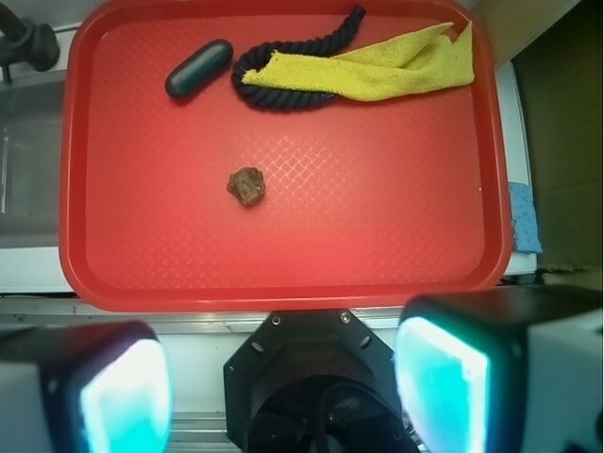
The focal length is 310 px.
Verify: width of the plastic pickle > 14 millimetres? Reply YES or NO.
YES
Measure the straight-line distance from the red tray at (377, 256) to the yellow cloth at (377, 73). Report lengths in millimetres. Roughly is fine. Say it as you would aloud.
one hundred sixty-seven millimetres
How far away does the plastic pickle sit from the point where this was shot? Report lengths in millimetres. Roughly is fine. Say it as you would aloud.
two hundred seventy-eight millimetres
depth of the yellow cloth
Report lengths in millimetres. Roughly is fine. Say it as you would aloud.
two hundred seventy-six millimetres
Can you estimate how long the plastic pickle is? Report lengths in millimetres. Roughly is fine. Say it as you would aloud.
seventy-four millimetres
Can you tell how far the red tray is from the camera? Report lengths in millimetres. Roughly is fine. Say it as you would aloud.
two hundred eighty-seven millimetres
